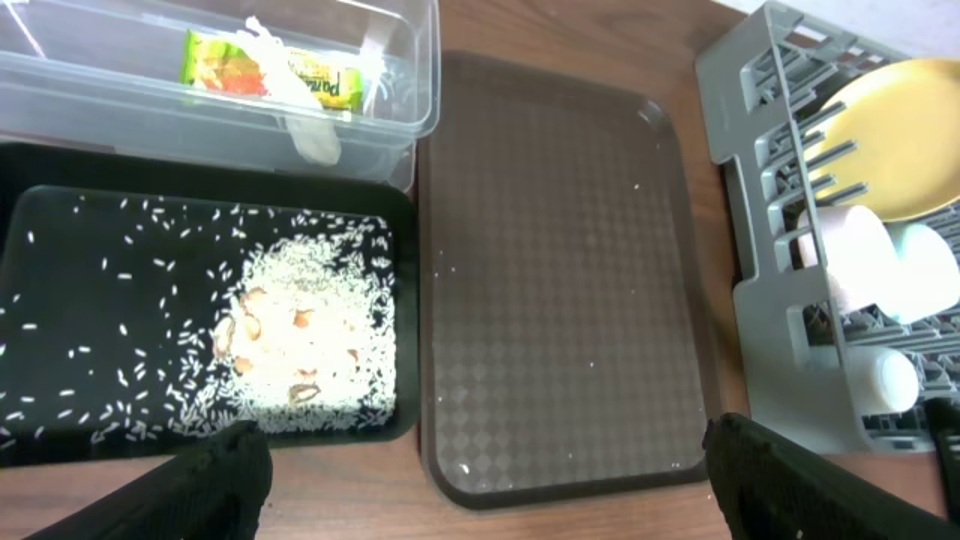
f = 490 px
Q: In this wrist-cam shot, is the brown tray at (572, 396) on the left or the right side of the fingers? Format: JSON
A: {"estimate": "right"}
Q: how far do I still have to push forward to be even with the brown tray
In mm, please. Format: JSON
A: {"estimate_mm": 259}
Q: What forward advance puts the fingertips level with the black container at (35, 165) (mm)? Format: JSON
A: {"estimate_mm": 231}
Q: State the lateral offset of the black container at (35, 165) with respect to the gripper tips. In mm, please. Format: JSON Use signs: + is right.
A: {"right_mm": -284}
